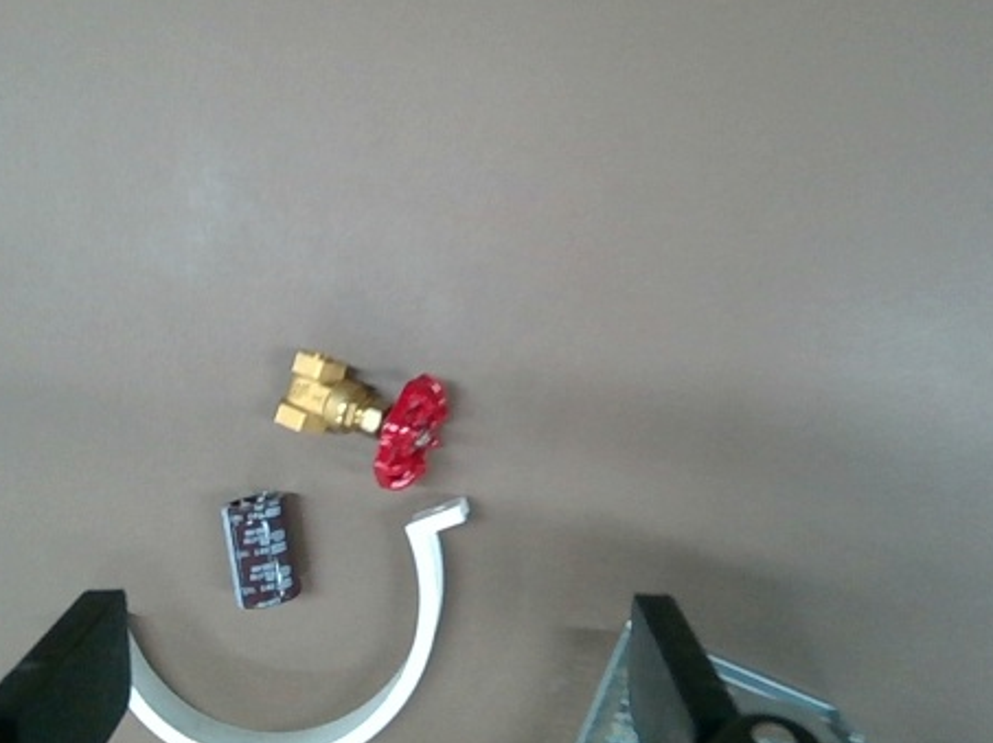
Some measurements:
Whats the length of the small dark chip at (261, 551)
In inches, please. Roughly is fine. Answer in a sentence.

The span of the small dark chip at (261, 551) along its longest direction is 2 inches.

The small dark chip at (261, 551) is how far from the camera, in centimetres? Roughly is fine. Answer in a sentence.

Relative to the camera, the small dark chip at (261, 551) sits at a depth of 38 centimetres.

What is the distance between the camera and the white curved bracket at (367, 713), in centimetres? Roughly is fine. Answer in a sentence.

The camera is separated from the white curved bracket at (367, 713) by 39 centimetres.

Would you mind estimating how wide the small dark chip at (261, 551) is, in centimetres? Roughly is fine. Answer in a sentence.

The width of the small dark chip at (261, 551) is 3 centimetres.

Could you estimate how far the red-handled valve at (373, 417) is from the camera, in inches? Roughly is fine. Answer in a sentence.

From where the picture was taken, the red-handled valve at (373, 417) is about 15 inches away.

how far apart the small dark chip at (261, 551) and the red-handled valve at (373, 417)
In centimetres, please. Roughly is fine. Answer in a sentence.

The vector from the small dark chip at (261, 551) to the red-handled valve at (373, 417) has a length of 8 centimetres.

